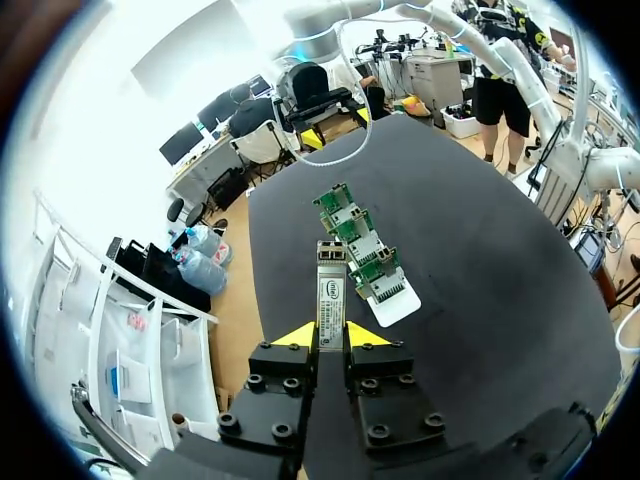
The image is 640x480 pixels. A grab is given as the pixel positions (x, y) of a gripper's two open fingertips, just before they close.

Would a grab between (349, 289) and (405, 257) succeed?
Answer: Yes

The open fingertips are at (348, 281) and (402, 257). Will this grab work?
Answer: Yes

